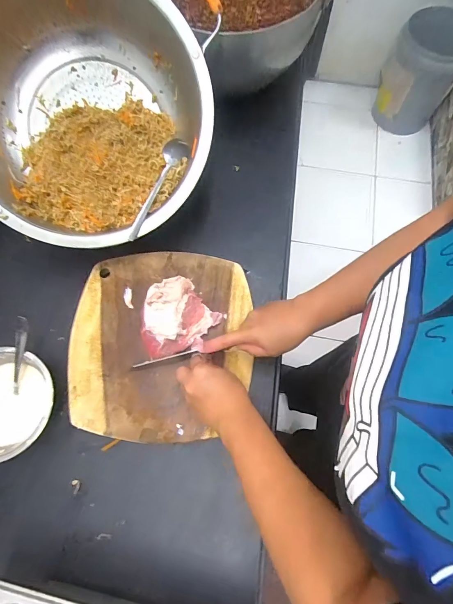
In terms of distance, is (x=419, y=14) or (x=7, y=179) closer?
(x=7, y=179)

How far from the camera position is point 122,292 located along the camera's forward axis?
53.8 cm

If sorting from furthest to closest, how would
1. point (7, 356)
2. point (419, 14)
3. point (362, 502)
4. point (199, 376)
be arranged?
point (419, 14), point (7, 356), point (199, 376), point (362, 502)

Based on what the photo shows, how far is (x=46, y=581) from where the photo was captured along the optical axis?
0.43 metres

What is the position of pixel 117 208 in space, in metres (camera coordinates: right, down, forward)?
(-0.172, -0.149, 0.519)

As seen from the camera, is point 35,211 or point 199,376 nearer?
point 199,376

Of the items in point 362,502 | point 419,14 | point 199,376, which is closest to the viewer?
point 362,502

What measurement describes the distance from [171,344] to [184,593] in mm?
321

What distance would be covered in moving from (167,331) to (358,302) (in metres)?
0.27

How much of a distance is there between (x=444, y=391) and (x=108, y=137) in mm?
569

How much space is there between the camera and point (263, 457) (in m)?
0.34

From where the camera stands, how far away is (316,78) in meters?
1.58

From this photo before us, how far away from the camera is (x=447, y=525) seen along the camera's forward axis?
0.458 ft

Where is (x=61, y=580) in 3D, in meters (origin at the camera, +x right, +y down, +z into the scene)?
(-0.217, 0.366, 0.429)

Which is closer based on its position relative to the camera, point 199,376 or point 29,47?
point 199,376

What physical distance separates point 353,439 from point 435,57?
5.608 feet

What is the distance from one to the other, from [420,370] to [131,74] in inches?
24.34

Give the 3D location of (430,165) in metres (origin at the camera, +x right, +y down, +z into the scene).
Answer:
(1.002, -0.670, 1.602)

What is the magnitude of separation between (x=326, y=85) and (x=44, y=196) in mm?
1603

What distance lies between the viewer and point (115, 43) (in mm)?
521

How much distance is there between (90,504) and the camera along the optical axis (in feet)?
1.53

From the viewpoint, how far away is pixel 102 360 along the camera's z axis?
506 millimetres

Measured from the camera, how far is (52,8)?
0.47 metres
